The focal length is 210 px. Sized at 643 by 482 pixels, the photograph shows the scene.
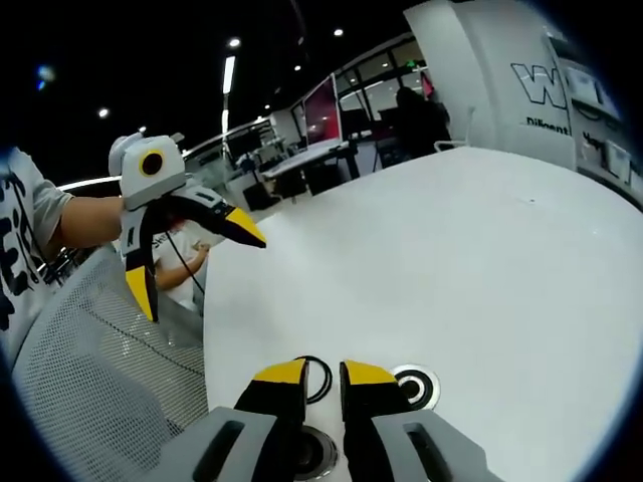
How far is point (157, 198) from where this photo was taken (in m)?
0.172

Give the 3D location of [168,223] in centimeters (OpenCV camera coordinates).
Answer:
(-19.3, -3.9, 21.0)

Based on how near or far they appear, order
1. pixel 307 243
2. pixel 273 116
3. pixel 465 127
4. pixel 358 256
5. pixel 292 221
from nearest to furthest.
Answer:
pixel 358 256 < pixel 307 243 < pixel 292 221 < pixel 465 127 < pixel 273 116

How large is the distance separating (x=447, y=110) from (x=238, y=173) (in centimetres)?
315.4

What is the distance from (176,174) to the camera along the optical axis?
174mm

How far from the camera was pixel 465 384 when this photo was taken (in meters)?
0.106

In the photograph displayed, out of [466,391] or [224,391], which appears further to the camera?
[224,391]

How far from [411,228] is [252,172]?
10.938ft

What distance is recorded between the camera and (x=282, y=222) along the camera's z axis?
46.8 centimetres

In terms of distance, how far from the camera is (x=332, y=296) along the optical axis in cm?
22.7

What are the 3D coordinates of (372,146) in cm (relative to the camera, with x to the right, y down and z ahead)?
(44.1, -99.7, 173.7)

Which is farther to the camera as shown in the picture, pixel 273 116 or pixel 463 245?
pixel 273 116

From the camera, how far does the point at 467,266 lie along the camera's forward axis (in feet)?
0.649

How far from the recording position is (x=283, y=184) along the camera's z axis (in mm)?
2879

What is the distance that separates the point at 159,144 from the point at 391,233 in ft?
1.033

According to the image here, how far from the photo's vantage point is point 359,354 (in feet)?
0.523

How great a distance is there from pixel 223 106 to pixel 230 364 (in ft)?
14.075
